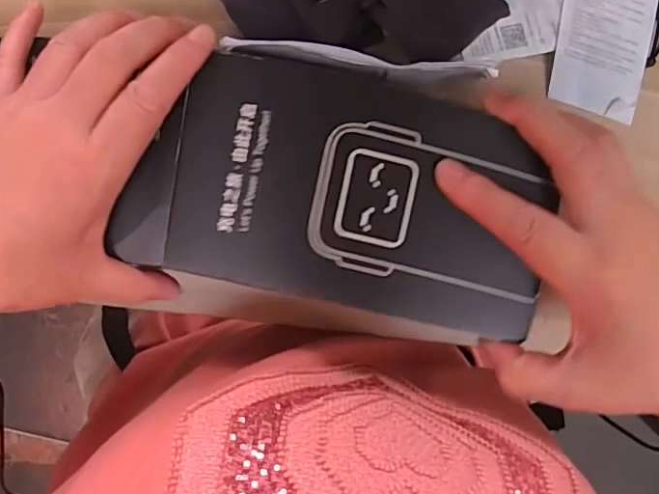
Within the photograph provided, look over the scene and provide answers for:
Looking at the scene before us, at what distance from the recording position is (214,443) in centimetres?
20.1

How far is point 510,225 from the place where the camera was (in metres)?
0.233

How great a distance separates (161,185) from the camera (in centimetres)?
24.8

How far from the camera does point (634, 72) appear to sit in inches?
11.08

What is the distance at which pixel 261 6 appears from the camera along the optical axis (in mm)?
282

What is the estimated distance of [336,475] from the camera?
0.202m

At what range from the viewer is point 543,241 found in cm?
22.7

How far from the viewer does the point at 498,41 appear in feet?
0.999
